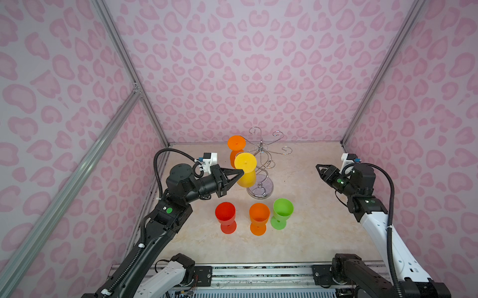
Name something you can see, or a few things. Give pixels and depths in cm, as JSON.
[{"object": "red plastic wine glass", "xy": [225, 212], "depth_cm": 78.8}, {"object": "green plastic wine glass", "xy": [283, 208], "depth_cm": 82.4}]
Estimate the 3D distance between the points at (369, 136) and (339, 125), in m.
0.18
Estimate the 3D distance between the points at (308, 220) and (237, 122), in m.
0.68
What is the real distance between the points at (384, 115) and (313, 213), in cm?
60.2
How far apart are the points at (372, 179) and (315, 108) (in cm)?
62.1
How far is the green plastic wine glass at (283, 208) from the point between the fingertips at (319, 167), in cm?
23.8
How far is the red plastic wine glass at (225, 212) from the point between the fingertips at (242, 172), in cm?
26.6
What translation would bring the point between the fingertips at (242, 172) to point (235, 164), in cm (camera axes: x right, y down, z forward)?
-2.4, -2.7, 1.3
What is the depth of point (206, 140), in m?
1.25
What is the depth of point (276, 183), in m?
1.03
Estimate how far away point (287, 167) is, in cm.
110.9
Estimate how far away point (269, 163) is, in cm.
85.2
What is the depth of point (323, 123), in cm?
115.7
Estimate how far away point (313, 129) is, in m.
1.19
